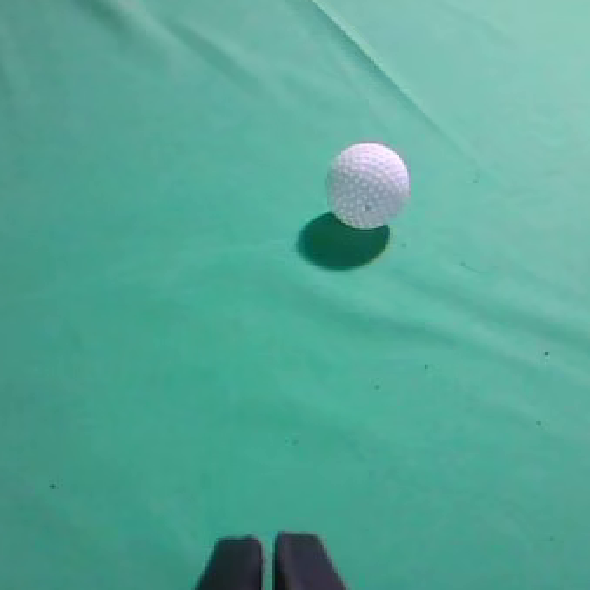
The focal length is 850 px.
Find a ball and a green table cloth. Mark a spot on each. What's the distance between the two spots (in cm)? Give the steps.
Ball: at (368, 178), depth ≈ 39.0 cm
Green table cloth: at (533, 418), depth ≈ 33.7 cm
Difference across the image ≈ 12.1 cm
Depth difference = 39.0 - 33.7 = 5.3 cm
Total distance = sqrt(difference across the image^2 + depth difference^2) = sqrt(12.1^2 + 5.3^2) = 13.2 cm
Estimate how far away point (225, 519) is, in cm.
29.9
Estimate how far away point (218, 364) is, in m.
0.35
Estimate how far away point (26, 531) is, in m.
0.29
